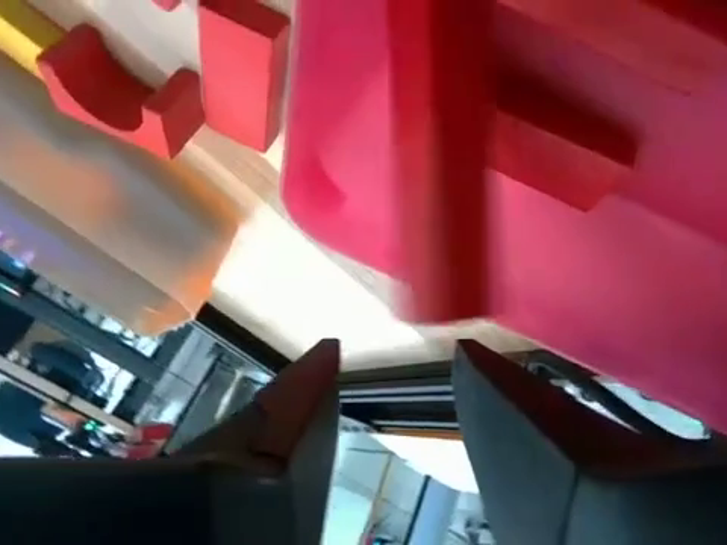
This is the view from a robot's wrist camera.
Which is further off, the spot at (508, 171) or the spot at (255, 515)?
The spot at (508, 171)
How much distance separates the camera from the spot at (56, 358)? Measure in cm. Roughly is fine. Spell it out.
Two hundred twenty-seven centimetres
Tell me if the spot at (103, 295) is nearer to the camera than 49 centimetres.
Yes
Please tell me the depth of the spot at (333, 215) as seen from the camera. Measure in cm. Roughly is fine. Spell it out.
Fifteen centimetres
What's the camera depth reading for the spot at (524, 105)? Measure in cm. Roughly is fine. Spell it out.
Fifteen centimetres
what depth is the spot at (689, 129) at
Measure in cm. Roughly is fine. Spell it out.
Fifteen centimetres
